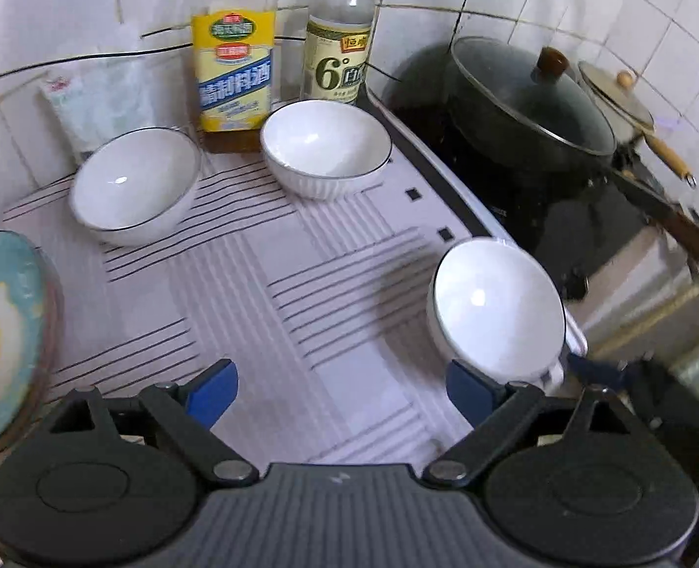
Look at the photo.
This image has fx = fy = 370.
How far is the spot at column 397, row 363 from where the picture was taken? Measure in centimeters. I'd say 26.8 centimeters.
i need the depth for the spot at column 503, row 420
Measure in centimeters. Approximately 7.5 centimeters.
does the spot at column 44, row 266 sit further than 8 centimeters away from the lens yes
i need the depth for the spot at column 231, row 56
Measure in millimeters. It's roughly 248 millimeters from the lens.
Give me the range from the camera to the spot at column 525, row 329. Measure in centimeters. 26.9 centimeters.
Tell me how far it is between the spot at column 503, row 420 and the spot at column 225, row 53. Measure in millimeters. Straight line: 306 millimeters.
